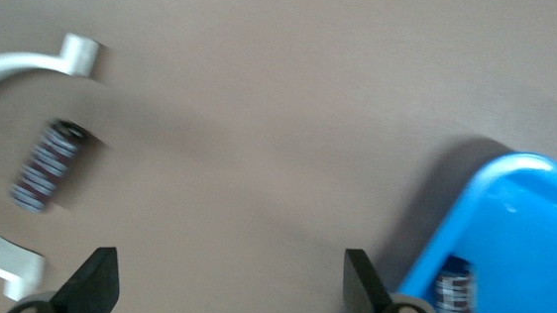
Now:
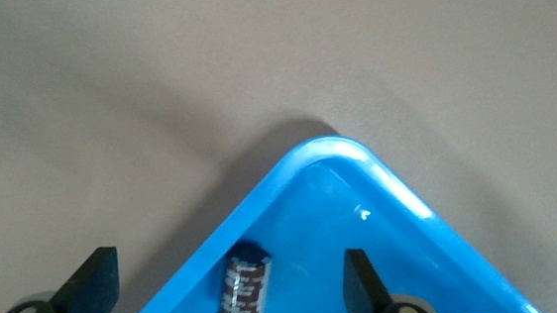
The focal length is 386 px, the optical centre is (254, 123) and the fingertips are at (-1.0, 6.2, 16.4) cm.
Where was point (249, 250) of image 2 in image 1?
[452, 261]
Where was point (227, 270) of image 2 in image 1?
[438, 282]
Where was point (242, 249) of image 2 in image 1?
[446, 262]
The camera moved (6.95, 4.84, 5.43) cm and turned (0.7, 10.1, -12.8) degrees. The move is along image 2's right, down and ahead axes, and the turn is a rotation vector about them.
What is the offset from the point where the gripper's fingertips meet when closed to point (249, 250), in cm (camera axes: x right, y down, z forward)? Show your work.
Match in image 1: (452, 261)
Lens distortion: small
Corrected for the turn = (452, 261) rotated by (-0.7, -10.1, 12.8) degrees = (341, 288)
Parallax in x = 341 - 249 = 92 px
Pixels from centre = 341 - 254 = 87 px
Depth = (focal length * move right - pixels from centre * move ahead) / parallax = (386 * 6.95 - 87 * 5.43) / 92 = (2682.7 - 472.41) / 92 = 2210.29 / 92 = 24.0 cm
Right of the camera = (x - centre x) * depth / focal length = (249 - 254) * 24.0 / 386 = -0.3 cm
Down from the camera = (y - centre y) * depth / focal length = (250 - 123) * 24.0 / 386 = 7.9 cm
Offset = (right, down, depth) - fingertips = (-0.3, 7.9, 24.0) - (-1.0, 6.2, 16.4) = (0.7, 1.7, 7.6) cm
Between the fingers? no
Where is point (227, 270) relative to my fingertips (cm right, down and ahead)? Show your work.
Match in image 1: (438, 282)
Lens distortion: small
Corrected for the turn = (438, 282) rotated by (-0.7, -10.1, 12.8) degrees = (324, 306)
Parallax in x = 324 - 227 = 97 px
Pixels from centre = 324 - 254 = 70 px
Depth = (focal length * move right - pixels from centre * move ahead) / parallax = (386 * 6.95 - 70 * 5.43) / 97 = (2682.7 - 380.1) / 97 = 2302.6 / 97 = 23.7 cm
Right of the camera = (x - centre x) * depth / focal length = (227 - 254) * 23.7 / 386 = -1.7 cm
Down from the camera = (y - centre y) * depth / focal length = (270 - 123) * 23.7 / 386 = 9.0 cm
Offset = (right, down, depth) - fingertips = (-1.7, 9.0, 23.7) - (-1.0, 6.2, 16.4) = (-0.7, 2.8, 7.3) cm
Between the fingers? no
